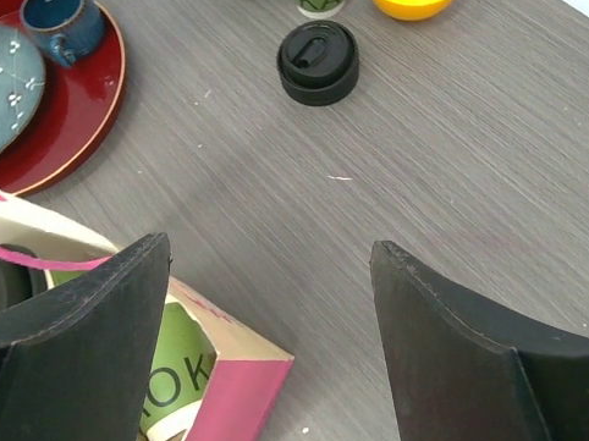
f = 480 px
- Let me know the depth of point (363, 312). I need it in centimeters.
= 45.3
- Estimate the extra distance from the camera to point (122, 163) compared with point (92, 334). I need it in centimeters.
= 44.2
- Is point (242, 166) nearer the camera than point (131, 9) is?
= Yes
